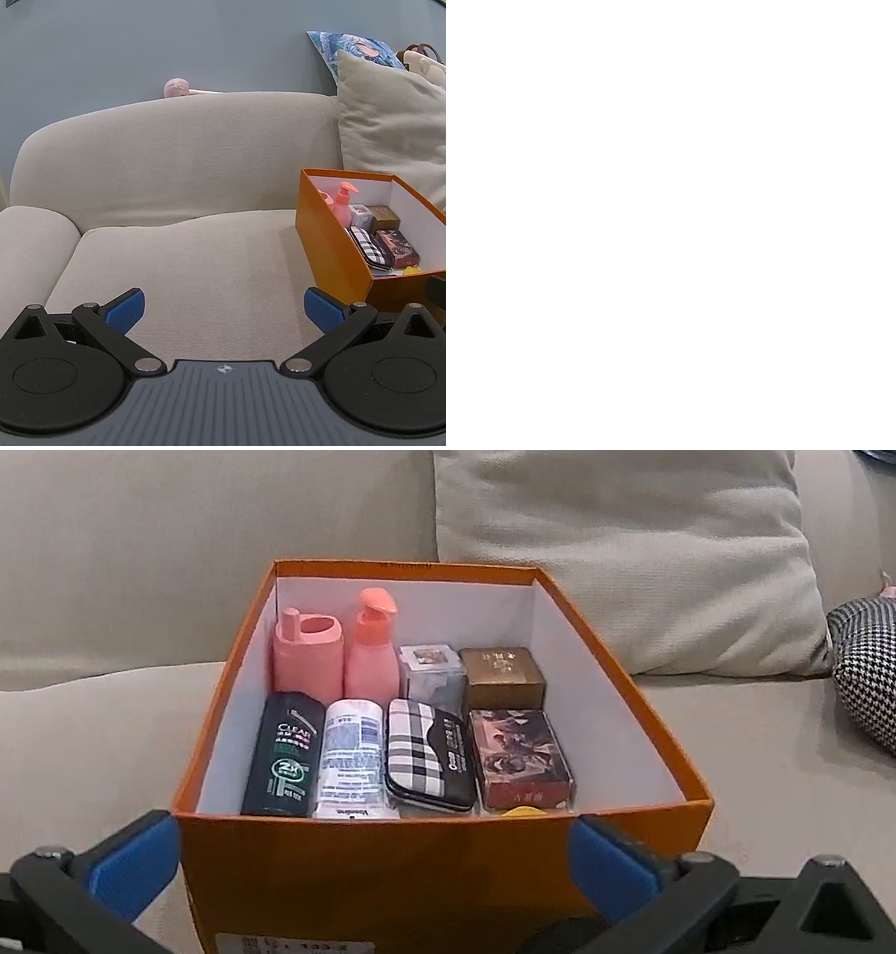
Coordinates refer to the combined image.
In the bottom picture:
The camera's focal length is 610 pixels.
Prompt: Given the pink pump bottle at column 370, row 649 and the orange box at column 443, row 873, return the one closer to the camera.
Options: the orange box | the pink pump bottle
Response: the orange box

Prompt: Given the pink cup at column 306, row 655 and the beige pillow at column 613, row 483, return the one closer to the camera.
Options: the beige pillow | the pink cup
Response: the pink cup

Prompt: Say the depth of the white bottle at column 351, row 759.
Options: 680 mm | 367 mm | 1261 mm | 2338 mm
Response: 367 mm

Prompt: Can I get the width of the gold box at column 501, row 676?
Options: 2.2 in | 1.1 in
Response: 2.2 in

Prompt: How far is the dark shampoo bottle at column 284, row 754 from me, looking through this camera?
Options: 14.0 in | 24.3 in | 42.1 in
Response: 14.0 in

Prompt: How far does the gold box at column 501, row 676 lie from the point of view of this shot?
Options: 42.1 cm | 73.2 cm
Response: 42.1 cm

